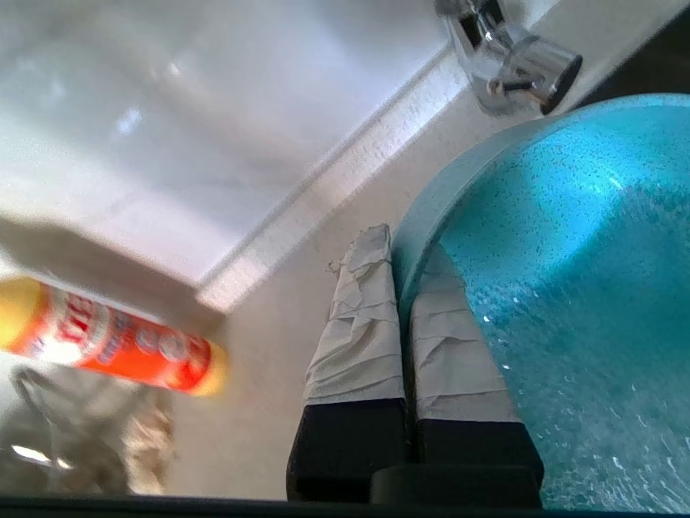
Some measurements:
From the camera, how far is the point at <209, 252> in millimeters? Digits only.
469
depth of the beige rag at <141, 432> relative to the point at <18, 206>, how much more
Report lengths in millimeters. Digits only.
101
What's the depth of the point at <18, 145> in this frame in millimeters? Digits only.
354
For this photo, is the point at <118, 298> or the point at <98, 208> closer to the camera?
point at <98, 208>
